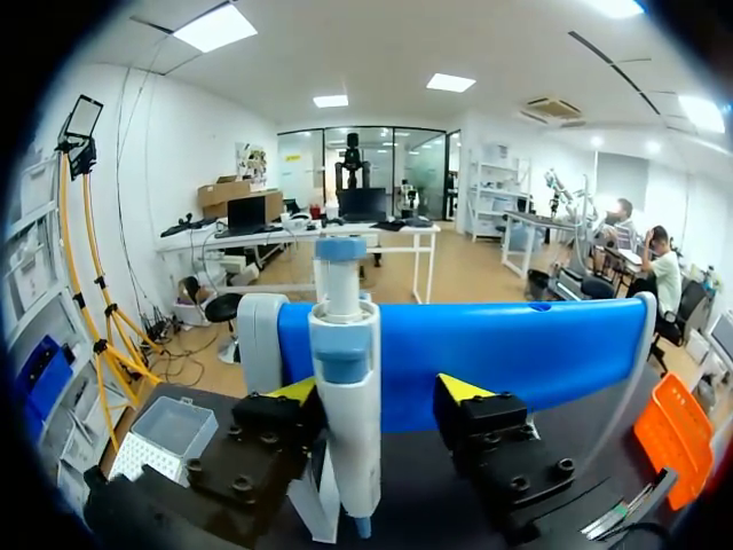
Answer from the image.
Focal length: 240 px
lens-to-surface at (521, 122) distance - 10.9 ft.
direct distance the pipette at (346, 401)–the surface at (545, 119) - 16.5 ft.
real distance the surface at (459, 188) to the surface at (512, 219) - 5.6 ft.
